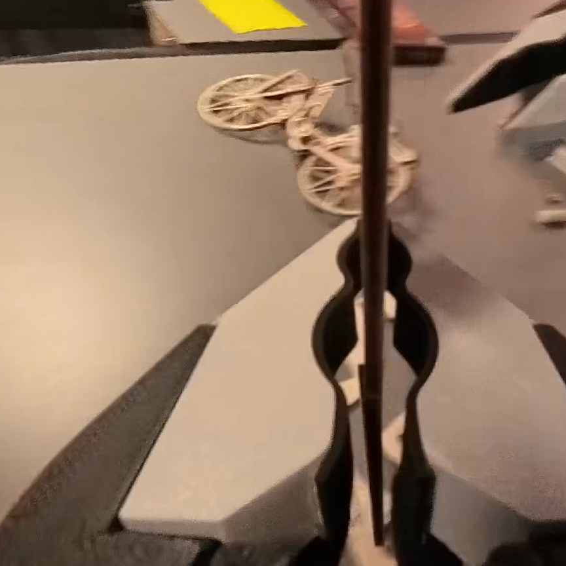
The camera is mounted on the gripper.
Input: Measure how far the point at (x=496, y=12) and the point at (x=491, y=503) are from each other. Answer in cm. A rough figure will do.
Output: Approx. 79 centimetres
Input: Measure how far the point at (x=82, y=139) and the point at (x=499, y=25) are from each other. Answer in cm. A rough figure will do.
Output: Approx. 55 centimetres
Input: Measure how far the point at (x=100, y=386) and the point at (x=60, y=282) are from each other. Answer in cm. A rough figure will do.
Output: Approx. 7 centimetres
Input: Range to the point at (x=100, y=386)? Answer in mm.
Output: Approx. 252 millimetres
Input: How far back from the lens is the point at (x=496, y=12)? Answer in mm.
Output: Approx. 682 millimetres
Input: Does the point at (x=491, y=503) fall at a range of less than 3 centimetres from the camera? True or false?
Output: False
